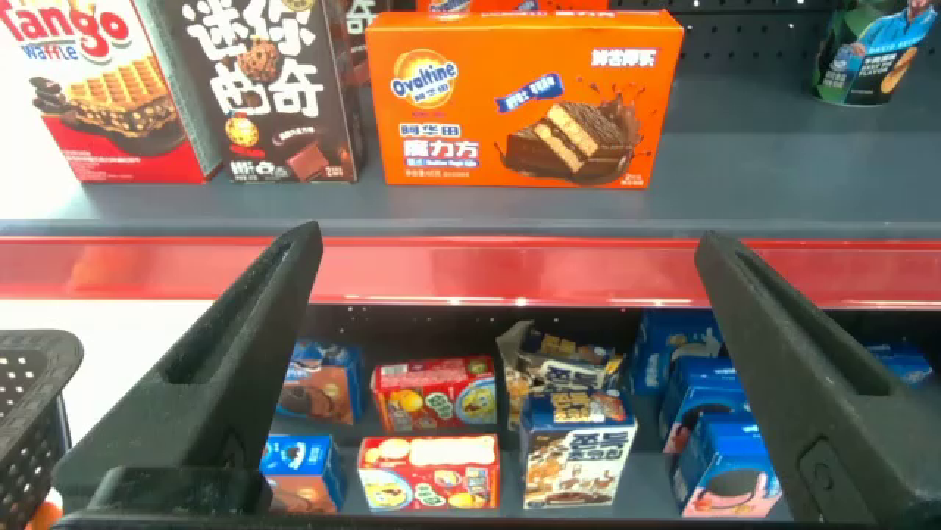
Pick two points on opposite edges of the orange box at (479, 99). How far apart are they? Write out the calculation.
Physical span ≈ 16.3 cm
Edges: (374, 100), (667, 99)
Span in pixels = √((667 − 374)² + (100 − 99)²) = 293 px
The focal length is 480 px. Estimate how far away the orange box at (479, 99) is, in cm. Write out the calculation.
Distance from the camera = focal length × physical span ÷ span in pixels = 480 × 16.3 ÷ 293 = 26.7 cm
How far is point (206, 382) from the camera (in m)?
0.081
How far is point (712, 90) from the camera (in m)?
0.419
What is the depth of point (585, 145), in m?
0.281
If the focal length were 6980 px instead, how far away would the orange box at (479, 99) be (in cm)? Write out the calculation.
Distance from the camera = focal length × physical span ÷ span in pixels = 6980 × 16.3 ÷ 293 = 388.3 cm
